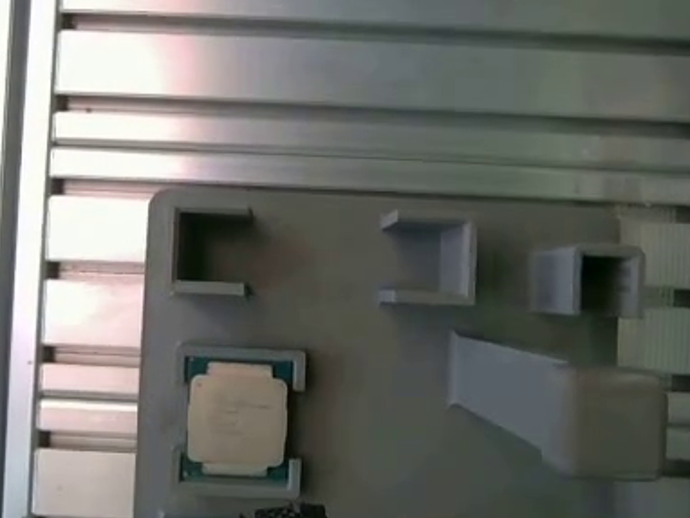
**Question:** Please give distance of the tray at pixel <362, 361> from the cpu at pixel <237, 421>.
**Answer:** Close to 0.063 metres.

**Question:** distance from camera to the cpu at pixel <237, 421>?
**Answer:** The depth is 0.309 metres.

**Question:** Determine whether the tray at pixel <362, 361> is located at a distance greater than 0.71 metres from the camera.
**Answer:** No.

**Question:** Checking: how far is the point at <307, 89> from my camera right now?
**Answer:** 0.340 metres.

